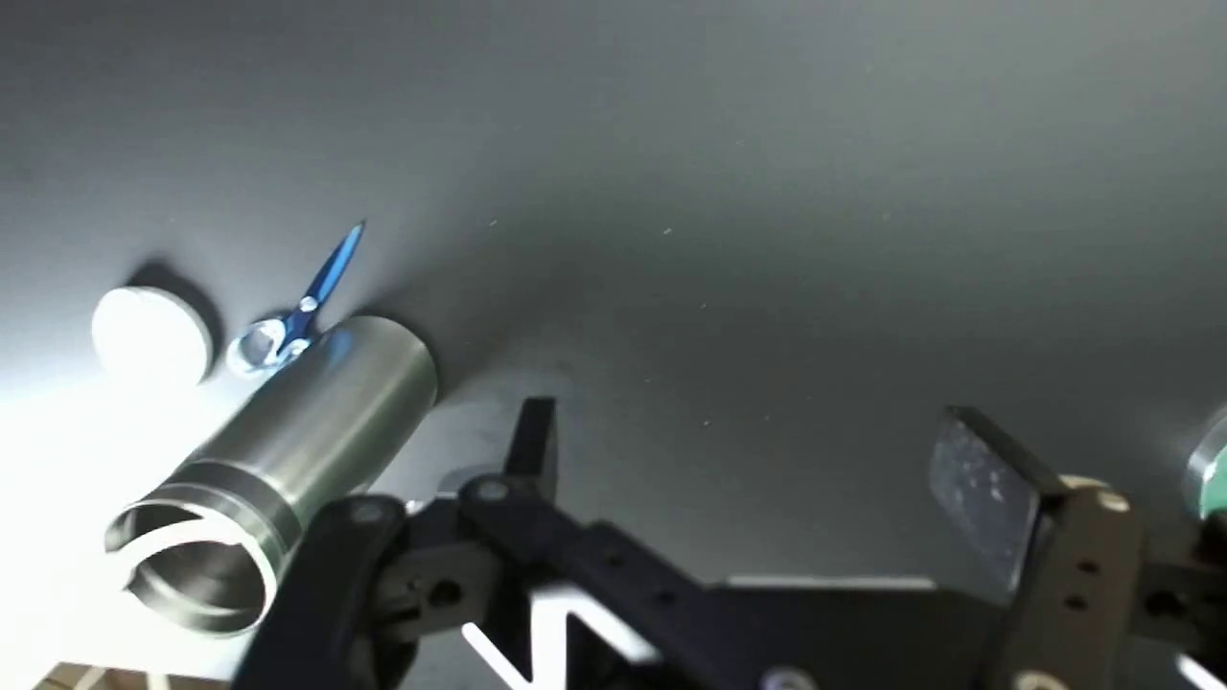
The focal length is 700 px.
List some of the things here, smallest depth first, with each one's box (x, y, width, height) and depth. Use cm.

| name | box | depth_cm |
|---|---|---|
| silver metal cylinder | [104, 316, 334, 317] | 40.6 |
| white round lid | [91, 287, 122, 101] | 53.7 |
| blue scissors | [226, 220, 139, 157] | 54.3 |

